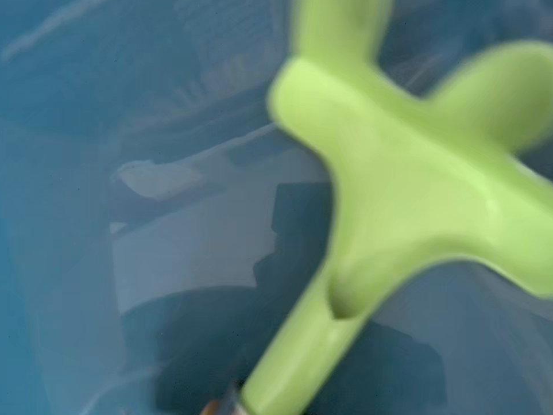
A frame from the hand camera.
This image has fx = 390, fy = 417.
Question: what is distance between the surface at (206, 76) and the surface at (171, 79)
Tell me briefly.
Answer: I get 8 mm.

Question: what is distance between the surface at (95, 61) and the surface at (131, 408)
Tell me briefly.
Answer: I get 86 mm.

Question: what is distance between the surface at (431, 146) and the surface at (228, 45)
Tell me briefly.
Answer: I get 47 mm.

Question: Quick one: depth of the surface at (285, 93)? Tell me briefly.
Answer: Maybe 78 mm.

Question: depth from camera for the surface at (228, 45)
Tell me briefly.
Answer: The camera is 89 mm from the surface at (228, 45).

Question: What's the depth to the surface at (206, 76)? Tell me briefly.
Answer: 90 mm or so.

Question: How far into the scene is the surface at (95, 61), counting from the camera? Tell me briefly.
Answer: Its depth is about 92 mm.

